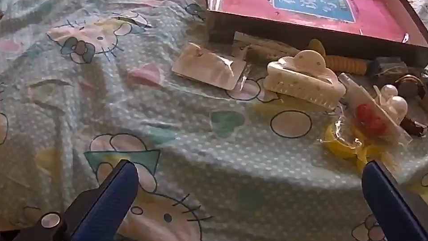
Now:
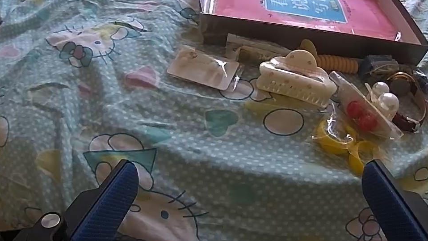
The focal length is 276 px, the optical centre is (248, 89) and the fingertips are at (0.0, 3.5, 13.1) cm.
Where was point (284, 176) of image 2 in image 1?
[292, 180]
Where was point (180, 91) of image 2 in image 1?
[185, 90]
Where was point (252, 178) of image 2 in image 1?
[259, 182]
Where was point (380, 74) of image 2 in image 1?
[389, 77]
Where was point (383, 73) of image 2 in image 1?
[391, 75]
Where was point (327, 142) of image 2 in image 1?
[336, 146]
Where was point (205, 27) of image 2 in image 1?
[212, 24]
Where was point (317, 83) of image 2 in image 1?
[326, 85]
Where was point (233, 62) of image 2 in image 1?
[240, 61]
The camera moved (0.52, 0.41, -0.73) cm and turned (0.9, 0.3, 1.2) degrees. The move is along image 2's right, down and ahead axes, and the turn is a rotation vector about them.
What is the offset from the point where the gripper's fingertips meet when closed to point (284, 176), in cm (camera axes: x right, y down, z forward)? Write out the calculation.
Match in image 1: (292, 180)
Lens distortion: small
With the camera's turn undone = (292, 180) rotated by (-0.9, -0.3, -1.2) degrees = (293, 184)
Disparity in x = 293 - 284 = 9 px, too small to triangulate
Depth ≈ 20.4 cm
Right of the camera ≈ 2.8 cm
Down from the camera ≈ 6.7 cm
Offset = (right, down, depth) - fingertips = (2.8, 6.7, 20.4) - (0.0, 3.5, 13.1) = (2.8, 3.2, 7.3) cm
Is that point where the fingertips would close? no
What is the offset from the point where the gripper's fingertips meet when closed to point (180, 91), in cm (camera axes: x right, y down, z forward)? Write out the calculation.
Match in image 1: (185, 90)
Lens distortion: small
With the camera's turn undone = (185, 90) rotated by (-0.9, -0.3, -1.2) degrees = (184, 96)
Disparity in y = 96 - 91 = 5 px, too small to triangulate
Depth ≈ 24.9 cm
Right of the camera ≈ -6.3 cm
Down from the camera ≈ 0.2 cm
Offset = (right, down, depth) - fingertips = (-6.3, 0.2, 24.9) - (0.0, 3.5, 13.1) = (-6.3, -3.3, 11.8) cm
Is that point where the fingertips would close? no
